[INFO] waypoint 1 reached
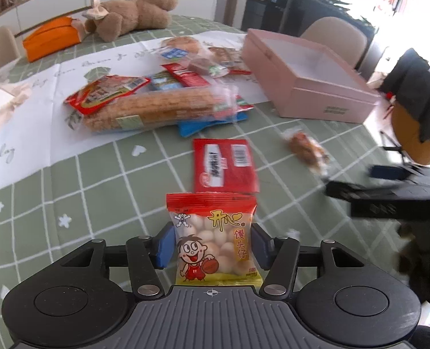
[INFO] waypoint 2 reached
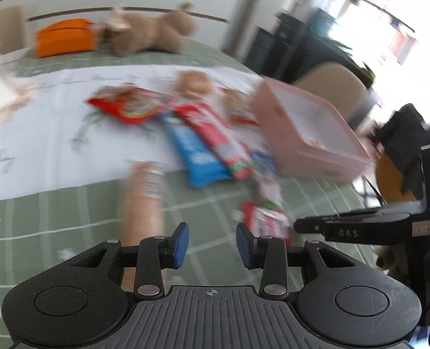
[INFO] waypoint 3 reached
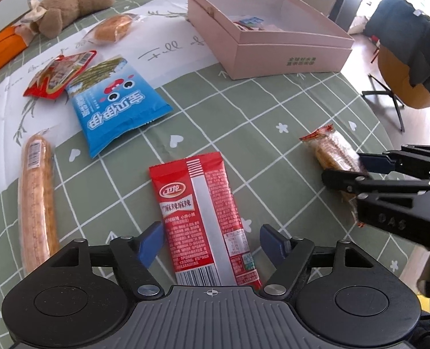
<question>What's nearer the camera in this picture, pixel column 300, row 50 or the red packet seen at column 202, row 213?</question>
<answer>The red packet seen at column 202, row 213 is in front.</answer>
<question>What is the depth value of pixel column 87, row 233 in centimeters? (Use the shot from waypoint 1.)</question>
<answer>16.0 centimeters, roughly.</answer>
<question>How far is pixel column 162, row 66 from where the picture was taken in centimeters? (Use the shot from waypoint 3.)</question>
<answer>Roughly 24.4 centimeters.</answer>
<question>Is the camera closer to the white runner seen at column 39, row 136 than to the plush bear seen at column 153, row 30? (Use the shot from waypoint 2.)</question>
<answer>Yes</answer>
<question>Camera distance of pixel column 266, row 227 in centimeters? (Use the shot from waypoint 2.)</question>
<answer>The camera is 23.9 centimeters from pixel column 266, row 227.</answer>
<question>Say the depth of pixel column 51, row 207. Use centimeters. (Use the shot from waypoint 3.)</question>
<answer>Roughly 14.9 centimeters.</answer>
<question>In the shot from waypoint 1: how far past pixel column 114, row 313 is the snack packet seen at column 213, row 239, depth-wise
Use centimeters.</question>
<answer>The snack packet seen at column 213, row 239 sits 9.1 centimeters further back.</answer>
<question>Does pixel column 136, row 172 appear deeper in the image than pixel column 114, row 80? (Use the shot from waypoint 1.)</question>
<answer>No</answer>
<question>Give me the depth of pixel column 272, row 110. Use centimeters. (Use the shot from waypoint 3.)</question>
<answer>That's 22.3 centimeters.</answer>
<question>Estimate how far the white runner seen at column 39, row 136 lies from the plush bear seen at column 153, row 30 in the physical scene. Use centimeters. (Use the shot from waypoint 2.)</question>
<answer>That's roughly 36.0 centimeters.</answer>
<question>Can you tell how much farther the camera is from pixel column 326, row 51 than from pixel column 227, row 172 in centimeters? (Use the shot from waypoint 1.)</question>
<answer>Just about 17.3 centimeters.</answer>
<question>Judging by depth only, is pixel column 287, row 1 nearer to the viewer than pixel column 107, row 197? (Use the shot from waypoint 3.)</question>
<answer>No</answer>
